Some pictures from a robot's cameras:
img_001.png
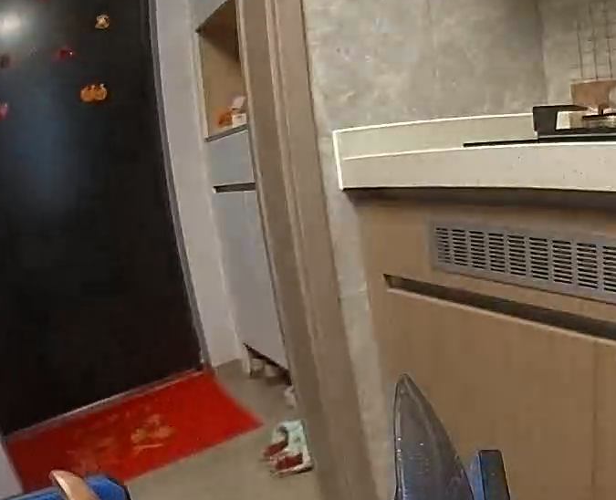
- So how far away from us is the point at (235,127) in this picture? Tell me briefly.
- Approximately 2.01 m.
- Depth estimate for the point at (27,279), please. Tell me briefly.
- Around 2.14 m.
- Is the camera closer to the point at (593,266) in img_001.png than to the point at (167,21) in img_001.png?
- yes
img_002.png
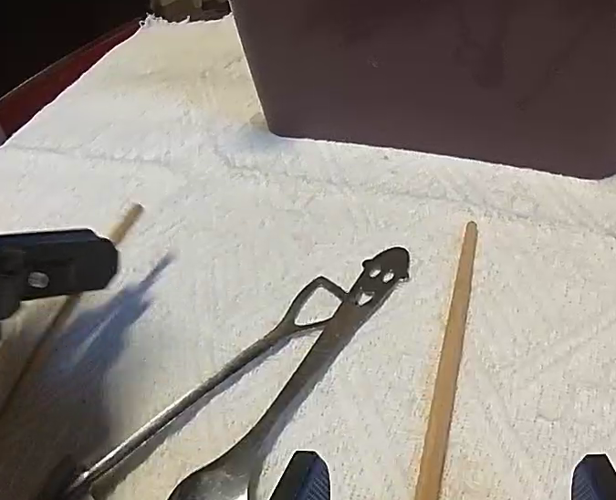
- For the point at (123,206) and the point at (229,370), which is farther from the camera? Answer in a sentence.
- It's the point at (123,206).
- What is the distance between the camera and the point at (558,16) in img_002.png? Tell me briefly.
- About 0.17 m.
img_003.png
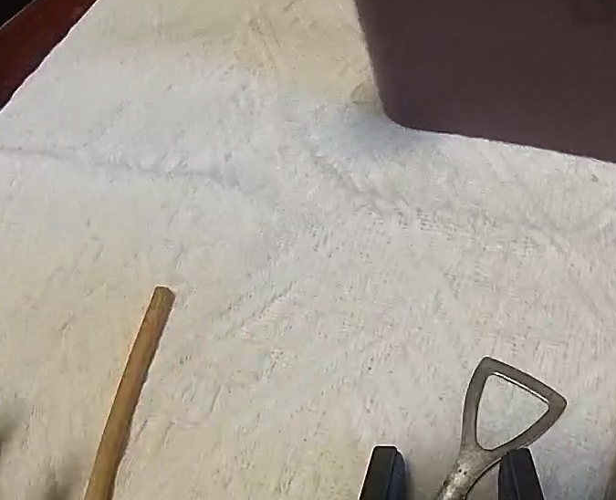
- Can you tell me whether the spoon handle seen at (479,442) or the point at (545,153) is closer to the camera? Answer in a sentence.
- The spoon handle seen at (479,442) is closest.
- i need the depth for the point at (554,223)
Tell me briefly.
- Close to 0.15 m.
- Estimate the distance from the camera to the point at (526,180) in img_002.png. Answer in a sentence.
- I'd say 0.22 m.
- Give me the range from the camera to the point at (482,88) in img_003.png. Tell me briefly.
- Around 0.16 m.
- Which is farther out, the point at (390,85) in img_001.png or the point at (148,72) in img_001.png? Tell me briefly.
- The point at (148,72) in img_001.png.
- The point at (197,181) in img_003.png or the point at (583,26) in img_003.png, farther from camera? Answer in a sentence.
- The point at (197,181) in img_003.png is the more distant one.
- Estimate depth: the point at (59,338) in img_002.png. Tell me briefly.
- Somewhere near 0.22 m.
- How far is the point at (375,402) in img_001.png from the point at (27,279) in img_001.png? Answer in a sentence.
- It's about 1.69 m.
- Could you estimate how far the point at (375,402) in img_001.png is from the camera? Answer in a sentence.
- It's about 1.10 m away.
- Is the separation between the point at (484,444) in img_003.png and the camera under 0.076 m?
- no
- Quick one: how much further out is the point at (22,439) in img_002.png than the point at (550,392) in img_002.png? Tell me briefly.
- Looks like 0.04 m.
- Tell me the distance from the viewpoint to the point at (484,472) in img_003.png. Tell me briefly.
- Roughly 0.12 m from the viewpoint.
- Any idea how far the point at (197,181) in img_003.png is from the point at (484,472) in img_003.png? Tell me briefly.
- Just about 0.14 m.
